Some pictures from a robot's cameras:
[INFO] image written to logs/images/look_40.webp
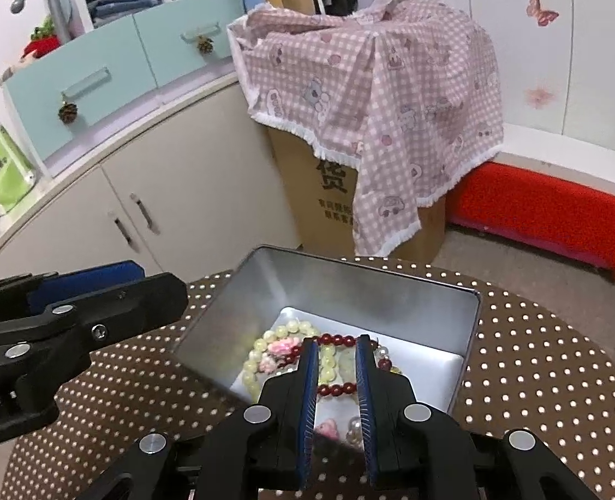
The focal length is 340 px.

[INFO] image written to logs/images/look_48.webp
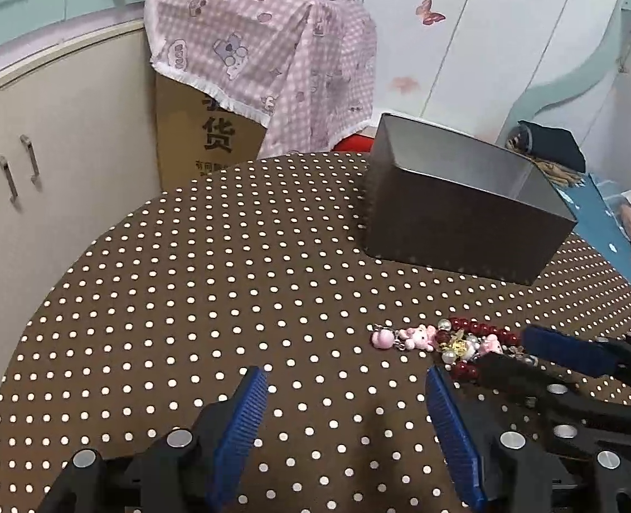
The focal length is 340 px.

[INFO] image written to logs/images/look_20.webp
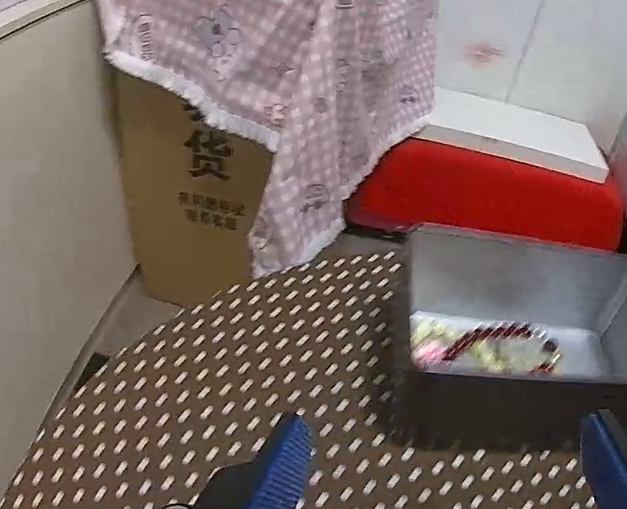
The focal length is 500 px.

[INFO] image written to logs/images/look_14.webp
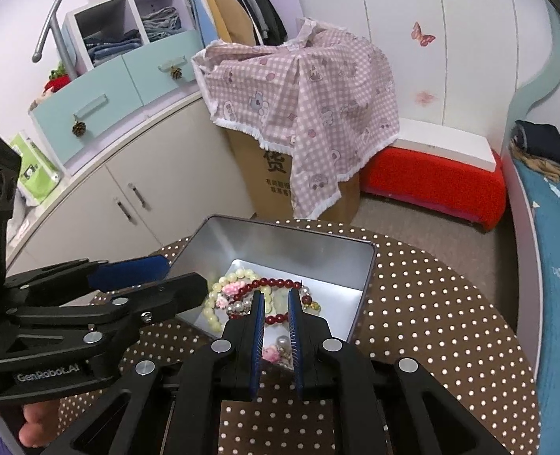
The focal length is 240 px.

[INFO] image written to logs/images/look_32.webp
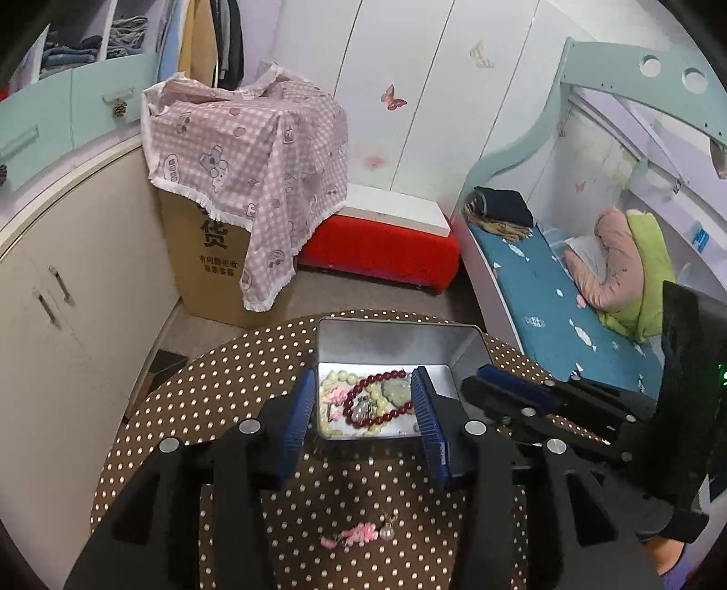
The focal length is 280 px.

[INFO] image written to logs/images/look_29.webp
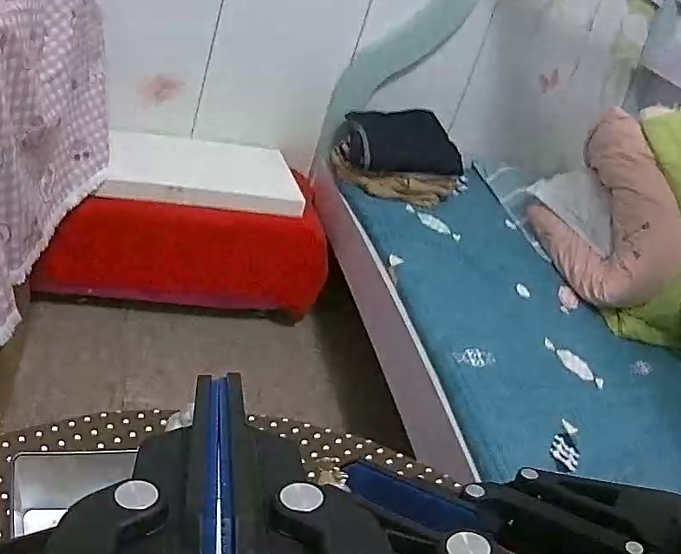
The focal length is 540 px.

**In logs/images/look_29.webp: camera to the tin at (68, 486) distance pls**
The tin at (68, 486) sits about 22.4 centimetres away.

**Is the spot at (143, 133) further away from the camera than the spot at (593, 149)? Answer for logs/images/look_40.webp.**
nope

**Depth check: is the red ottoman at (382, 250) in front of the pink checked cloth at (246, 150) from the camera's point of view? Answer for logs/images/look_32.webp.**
nope

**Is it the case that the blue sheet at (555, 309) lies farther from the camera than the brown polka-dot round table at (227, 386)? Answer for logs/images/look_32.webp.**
yep

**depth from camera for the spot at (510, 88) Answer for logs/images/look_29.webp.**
Roughly 166.2 centimetres.

